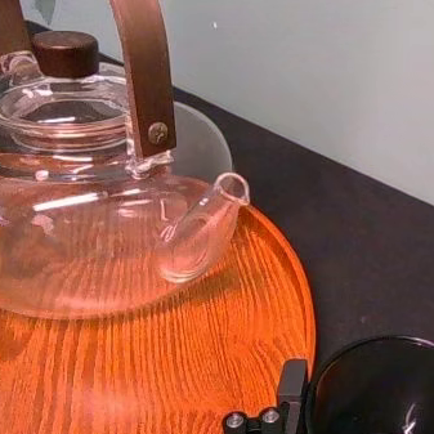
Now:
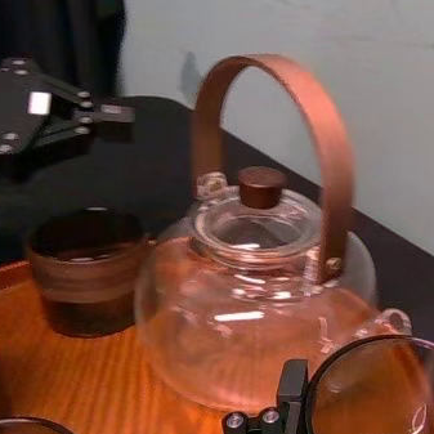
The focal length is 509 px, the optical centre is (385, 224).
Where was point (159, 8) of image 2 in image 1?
out of view
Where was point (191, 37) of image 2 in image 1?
out of view
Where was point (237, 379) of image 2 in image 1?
[64, 280]
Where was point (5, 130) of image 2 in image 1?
out of view
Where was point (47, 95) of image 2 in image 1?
out of view
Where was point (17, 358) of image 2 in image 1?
out of view
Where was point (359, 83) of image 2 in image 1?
out of view
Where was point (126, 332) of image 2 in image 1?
out of view
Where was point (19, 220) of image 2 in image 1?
out of view
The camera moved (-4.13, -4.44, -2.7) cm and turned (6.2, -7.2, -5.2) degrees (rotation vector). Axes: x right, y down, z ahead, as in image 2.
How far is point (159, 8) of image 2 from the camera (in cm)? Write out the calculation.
Same point in image 1: out of view, so can't triangulate
Depth ~ 80.1 cm
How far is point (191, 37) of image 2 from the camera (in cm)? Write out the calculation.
Same point in image 1: out of view, so can't triangulate
Depth ~ 75.4 cm
